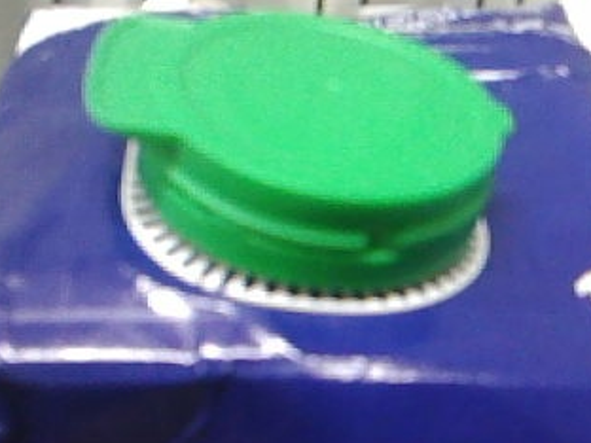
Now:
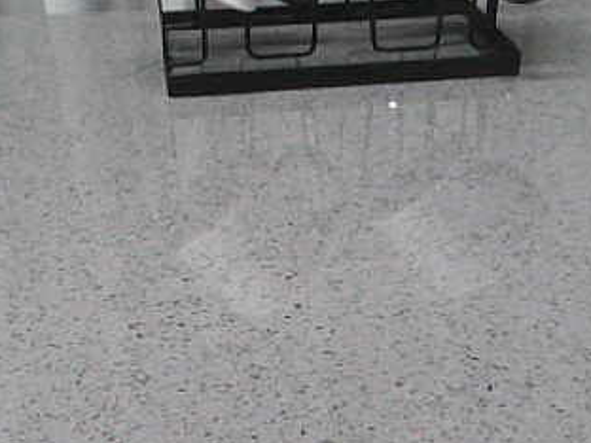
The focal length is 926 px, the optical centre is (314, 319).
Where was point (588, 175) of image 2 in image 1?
out of view
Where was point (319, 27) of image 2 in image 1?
hidden
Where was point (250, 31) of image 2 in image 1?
hidden
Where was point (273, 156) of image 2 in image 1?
out of view
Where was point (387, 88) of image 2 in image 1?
hidden
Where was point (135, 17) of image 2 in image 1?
hidden
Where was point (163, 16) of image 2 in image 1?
hidden
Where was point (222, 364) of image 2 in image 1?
out of view
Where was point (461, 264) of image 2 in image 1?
out of view
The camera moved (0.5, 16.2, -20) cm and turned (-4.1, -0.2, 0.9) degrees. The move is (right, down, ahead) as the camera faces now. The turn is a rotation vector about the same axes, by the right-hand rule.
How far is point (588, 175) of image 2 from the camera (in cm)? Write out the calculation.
Same point in image 1: out of view, so can't triangulate
Estimated depth ≈ 48.4 cm
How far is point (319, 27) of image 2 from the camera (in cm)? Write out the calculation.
Same point in image 1: hidden, so can't triangulate
Estimated depth ≈ 67.6 cm
